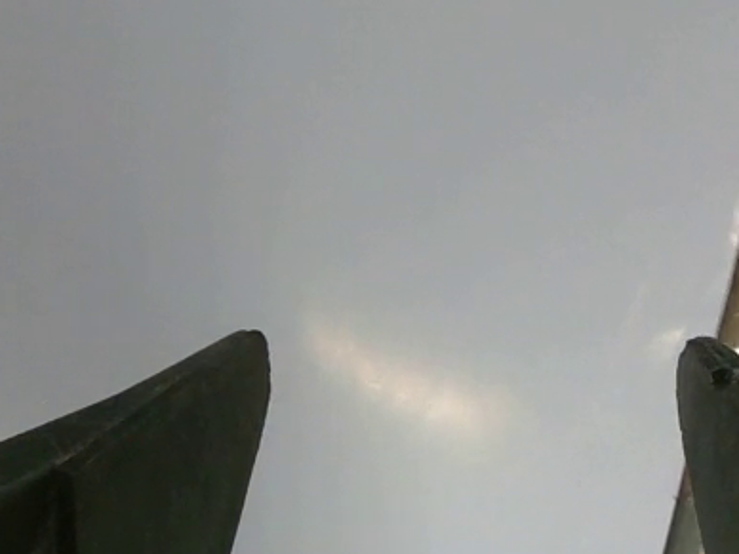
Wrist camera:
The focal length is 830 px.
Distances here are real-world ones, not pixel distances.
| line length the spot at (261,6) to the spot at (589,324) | 136 mm |
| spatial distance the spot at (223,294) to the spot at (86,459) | 193 mm |
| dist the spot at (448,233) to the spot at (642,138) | 65 mm |
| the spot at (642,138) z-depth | 227 mm |
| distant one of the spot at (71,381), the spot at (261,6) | The spot at (71,381) |
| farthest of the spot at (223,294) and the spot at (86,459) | The spot at (223,294) |
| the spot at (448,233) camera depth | 253 mm |
